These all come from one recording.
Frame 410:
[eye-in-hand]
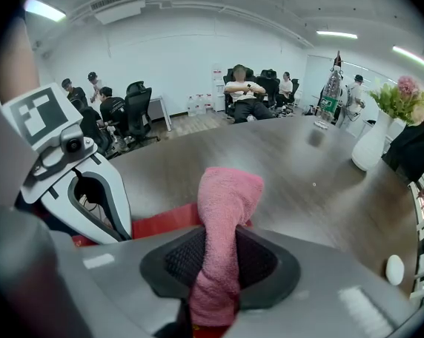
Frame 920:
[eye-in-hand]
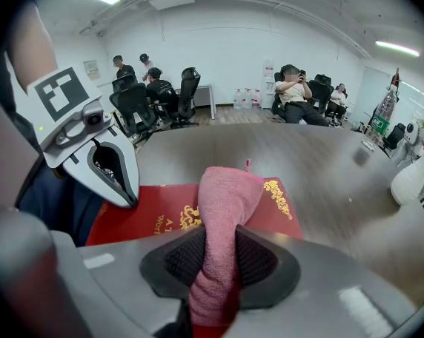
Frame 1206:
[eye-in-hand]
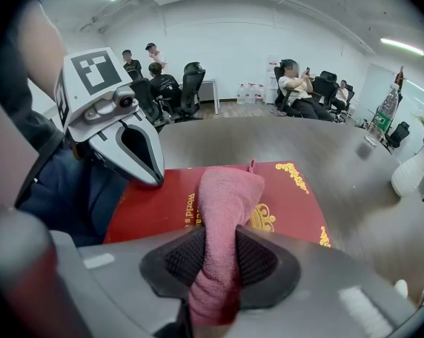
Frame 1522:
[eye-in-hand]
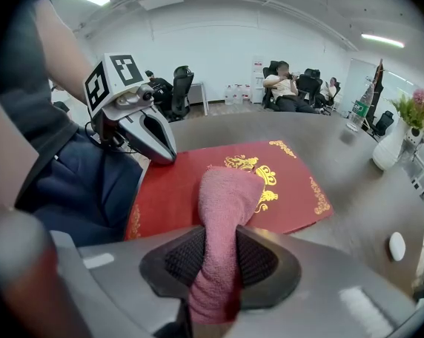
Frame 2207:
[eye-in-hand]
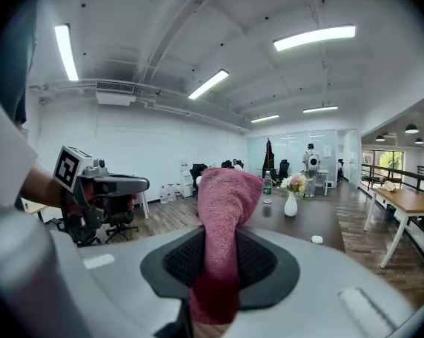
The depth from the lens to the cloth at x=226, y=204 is 10 centimetres.
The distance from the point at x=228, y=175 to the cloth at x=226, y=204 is 3 centimetres.
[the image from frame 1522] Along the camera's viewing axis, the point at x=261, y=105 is 264 centimetres out.
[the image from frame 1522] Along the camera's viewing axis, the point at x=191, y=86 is 210 centimetres out.
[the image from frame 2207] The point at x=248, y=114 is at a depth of 472 centimetres.
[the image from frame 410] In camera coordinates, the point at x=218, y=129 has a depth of 40 centimetres.
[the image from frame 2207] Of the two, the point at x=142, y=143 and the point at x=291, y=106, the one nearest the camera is the point at x=142, y=143.
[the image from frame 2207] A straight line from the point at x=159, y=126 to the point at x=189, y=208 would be 251 centimetres long.
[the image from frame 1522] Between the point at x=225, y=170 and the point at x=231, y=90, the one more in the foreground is the point at x=225, y=170.
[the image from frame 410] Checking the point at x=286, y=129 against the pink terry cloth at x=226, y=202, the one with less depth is the pink terry cloth at x=226, y=202.
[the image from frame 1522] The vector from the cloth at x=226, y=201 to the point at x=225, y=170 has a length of 3 centimetres.
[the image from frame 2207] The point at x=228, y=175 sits 12 centimetres from the camera.
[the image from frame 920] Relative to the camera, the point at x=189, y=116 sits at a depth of 167 centimetres.
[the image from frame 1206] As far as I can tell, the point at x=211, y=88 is 242 centimetres from the camera.
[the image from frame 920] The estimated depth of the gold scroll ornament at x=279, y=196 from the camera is 12 centimetres.
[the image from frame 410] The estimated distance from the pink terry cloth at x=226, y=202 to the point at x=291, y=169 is 22 centimetres.
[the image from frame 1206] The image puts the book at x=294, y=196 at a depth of 11 centimetres.
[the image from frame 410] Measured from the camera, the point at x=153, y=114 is 249 centimetres away.
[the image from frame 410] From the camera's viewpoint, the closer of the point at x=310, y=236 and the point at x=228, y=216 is the point at x=228, y=216.
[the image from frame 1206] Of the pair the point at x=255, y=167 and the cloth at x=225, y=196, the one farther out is the point at x=255, y=167.
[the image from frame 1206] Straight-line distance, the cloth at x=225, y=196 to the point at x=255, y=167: 8 centimetres.
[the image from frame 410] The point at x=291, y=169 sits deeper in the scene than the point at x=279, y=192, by 4 centimetres.
